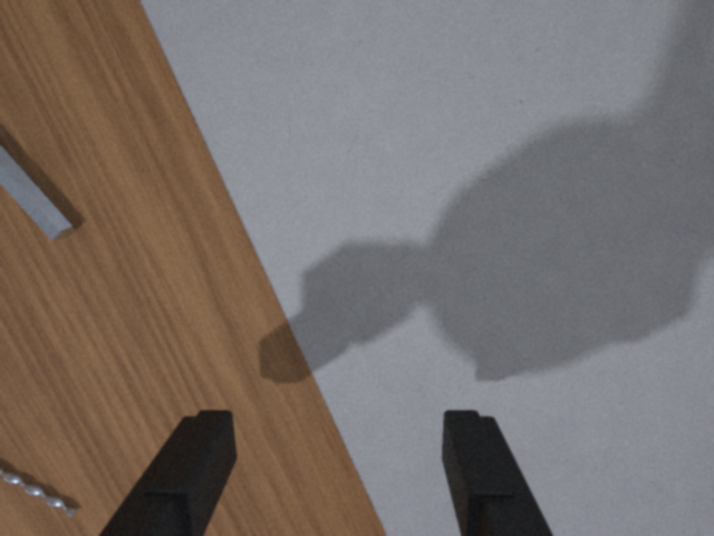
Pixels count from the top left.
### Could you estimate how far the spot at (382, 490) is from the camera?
17.0 cm

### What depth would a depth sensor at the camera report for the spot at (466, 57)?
13.4 cm

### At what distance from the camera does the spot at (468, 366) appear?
15.7 cm

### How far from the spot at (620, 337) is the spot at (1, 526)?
27.2 cm

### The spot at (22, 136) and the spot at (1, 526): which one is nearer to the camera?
the spot at (22, 136)

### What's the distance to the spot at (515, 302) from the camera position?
15.1 cm

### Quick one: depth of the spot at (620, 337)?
15.4 cm

